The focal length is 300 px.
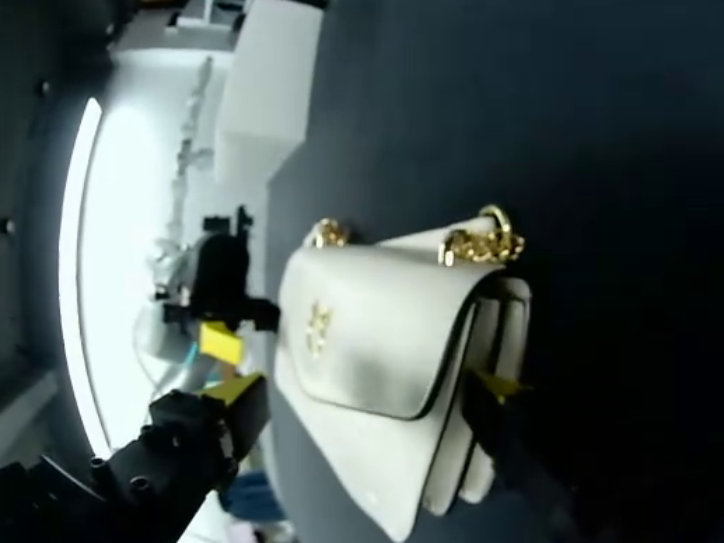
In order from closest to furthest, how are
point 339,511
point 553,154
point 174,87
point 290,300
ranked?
point 553,154 → point 290,300 → point 339,511 → point 174,87

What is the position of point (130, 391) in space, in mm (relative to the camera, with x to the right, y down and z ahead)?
(-2168, 1139, 2005)

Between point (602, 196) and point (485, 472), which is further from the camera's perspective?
point (485, 472)

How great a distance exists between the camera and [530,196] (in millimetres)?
115

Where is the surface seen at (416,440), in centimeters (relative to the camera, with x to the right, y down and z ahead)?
(1.9, 6.1, 9.4)

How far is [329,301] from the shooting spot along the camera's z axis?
161 mm

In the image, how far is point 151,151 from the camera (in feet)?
7.151

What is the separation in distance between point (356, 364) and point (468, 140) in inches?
5.16

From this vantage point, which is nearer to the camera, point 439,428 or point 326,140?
point 439,428

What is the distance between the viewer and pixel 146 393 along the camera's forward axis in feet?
6.816

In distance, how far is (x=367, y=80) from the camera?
25.5 cm

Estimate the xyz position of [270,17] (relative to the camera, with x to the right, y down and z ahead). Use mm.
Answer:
(-165, -454, 369)

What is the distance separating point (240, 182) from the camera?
681 mm

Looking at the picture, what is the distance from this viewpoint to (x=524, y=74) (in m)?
0.108

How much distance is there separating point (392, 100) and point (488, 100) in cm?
10.5

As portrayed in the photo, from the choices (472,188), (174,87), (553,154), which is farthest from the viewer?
(174,87)

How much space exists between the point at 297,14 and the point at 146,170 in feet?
8.743

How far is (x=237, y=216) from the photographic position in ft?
5.624

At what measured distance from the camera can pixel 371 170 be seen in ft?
0.794

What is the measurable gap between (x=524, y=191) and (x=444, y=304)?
73 millimetres

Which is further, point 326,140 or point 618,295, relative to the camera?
point 326,140

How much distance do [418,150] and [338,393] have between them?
15.8 cm

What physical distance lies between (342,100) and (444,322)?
313 millimetres
